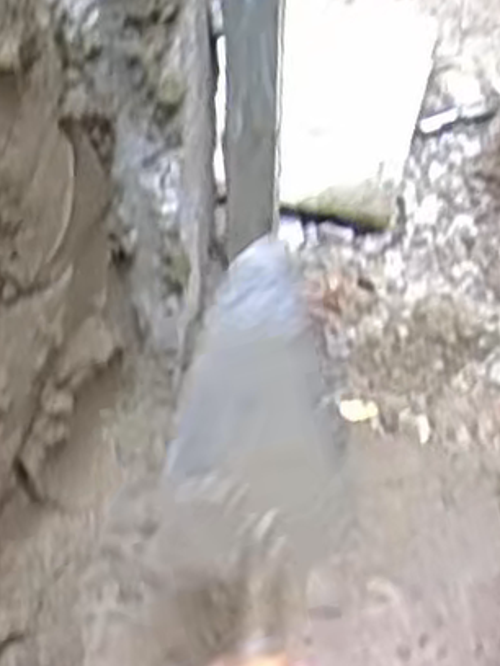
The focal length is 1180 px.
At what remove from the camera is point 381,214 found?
3.336 feet

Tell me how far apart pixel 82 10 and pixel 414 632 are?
0.430 metres

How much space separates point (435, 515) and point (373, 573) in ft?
0.207

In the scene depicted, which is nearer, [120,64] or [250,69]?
[120,64]

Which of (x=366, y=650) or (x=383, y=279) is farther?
(x=383, y=279)

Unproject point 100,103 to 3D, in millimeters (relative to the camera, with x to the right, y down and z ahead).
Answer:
(-91, -140, 722)

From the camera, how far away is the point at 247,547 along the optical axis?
0.558 m

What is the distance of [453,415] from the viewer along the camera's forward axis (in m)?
0.901

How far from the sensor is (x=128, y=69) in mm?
709

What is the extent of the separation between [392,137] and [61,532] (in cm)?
48.8

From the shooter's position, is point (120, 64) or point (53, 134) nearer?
point (53, 134)

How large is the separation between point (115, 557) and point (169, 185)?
0.251 metres

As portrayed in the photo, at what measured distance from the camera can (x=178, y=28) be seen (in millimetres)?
701

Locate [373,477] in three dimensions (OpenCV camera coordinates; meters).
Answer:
(0.086, 0.101, 0.826)

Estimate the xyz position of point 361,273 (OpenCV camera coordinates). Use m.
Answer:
(0.093, -0.049, 0.990)

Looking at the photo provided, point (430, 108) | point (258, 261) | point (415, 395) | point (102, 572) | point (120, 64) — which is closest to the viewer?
point (258, 261)

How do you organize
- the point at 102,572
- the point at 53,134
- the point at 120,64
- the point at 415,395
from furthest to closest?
the point at 415,395 → the point at 102,572 → the point at 120,64 → the point at 53,134

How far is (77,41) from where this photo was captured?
684 mm

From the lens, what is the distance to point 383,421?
88.9 centimetres

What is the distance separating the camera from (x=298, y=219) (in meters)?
1.028

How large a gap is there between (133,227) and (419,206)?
14.39 inches

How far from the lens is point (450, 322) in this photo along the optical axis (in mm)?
953

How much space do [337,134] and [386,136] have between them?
0.045 m
